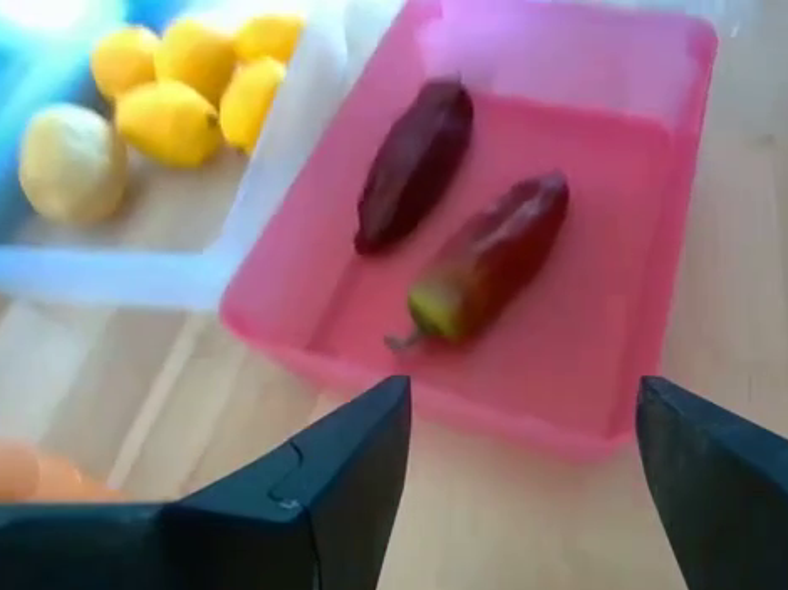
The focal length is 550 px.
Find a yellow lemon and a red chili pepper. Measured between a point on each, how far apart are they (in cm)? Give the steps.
Yellow lemon: pixel (260, 76), depth ≈ 34.2 cm
Red chili pepper: pixel (492, 258), depth ≈ 27.6 cm
Difference across the image ≈ 18.9 cm
Depth difference = 34.2 - 27.6 = 6.6 cm
Total distance = √(difference across the image² + depth difference²) = √(18.9² + 6.6²) = 20.0 cm
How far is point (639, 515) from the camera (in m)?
0.243
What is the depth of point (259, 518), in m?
0.048
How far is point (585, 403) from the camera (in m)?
0.268
